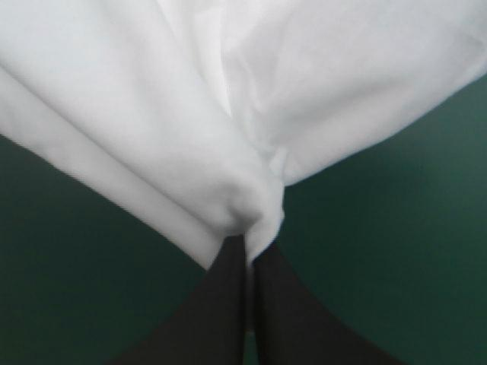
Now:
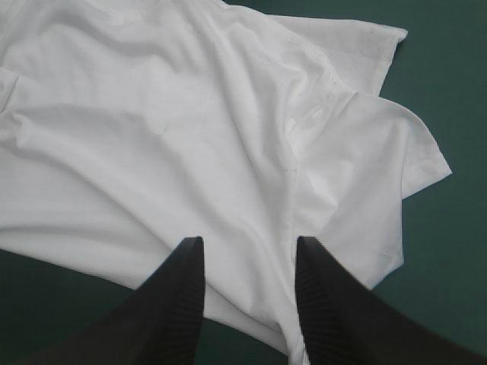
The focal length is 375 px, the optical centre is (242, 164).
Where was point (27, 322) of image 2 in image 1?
out of view
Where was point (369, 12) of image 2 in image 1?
out of view
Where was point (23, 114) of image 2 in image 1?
out of view
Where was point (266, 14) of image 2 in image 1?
out of view
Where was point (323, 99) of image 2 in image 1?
out of view
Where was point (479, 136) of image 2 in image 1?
out of view
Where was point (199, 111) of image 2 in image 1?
out of view
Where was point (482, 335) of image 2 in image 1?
out of view
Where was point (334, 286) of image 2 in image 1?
on the gripper
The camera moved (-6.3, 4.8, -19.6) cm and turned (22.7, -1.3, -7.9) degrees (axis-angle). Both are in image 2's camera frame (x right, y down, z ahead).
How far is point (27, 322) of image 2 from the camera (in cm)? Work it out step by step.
In image 1: out of view, so can't triangulate
Depth ≈ 37.0 cm
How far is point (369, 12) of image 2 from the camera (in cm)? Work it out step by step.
In image 1: out of view, so can't triangulate
Depth ≈ 35.2 cm
